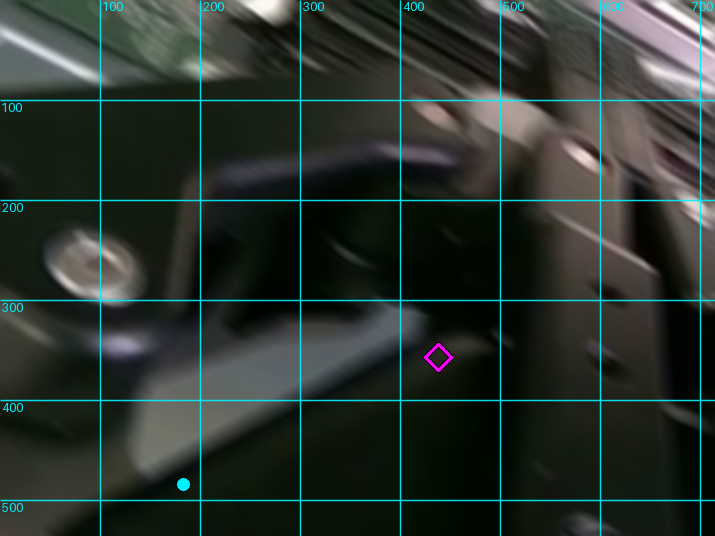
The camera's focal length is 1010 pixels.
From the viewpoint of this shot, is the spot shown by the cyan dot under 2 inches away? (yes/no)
no
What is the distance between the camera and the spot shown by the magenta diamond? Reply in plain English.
The spot shown by the magenta diamond appears at a camera distance of 3.4 inches.
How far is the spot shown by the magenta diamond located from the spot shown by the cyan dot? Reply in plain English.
Measured point to point, the spot shown by the magenta diamond and the spot shown by the cyan dot are 1.0 inches apart.
